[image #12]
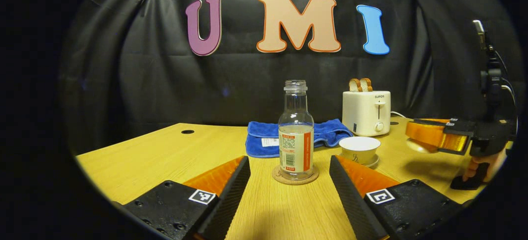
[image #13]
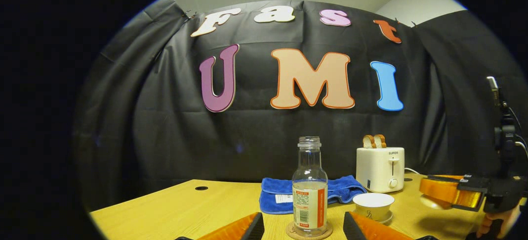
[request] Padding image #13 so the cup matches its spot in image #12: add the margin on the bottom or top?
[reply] bottom
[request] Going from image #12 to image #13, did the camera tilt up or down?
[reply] up
